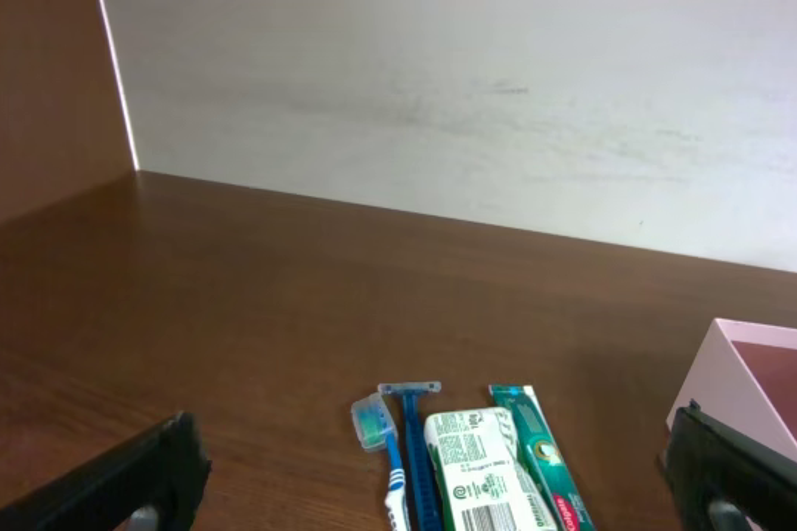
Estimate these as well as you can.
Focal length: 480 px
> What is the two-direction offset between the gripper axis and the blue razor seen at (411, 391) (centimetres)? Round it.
2 cm to the left; 16 cm down
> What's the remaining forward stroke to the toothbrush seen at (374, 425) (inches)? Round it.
about 6 in
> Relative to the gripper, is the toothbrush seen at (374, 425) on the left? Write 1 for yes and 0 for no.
1
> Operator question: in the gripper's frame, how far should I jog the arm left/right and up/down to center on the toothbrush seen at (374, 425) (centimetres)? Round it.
4 cm to the left; 16 cm down
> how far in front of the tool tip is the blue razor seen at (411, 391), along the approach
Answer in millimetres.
about 201 mm
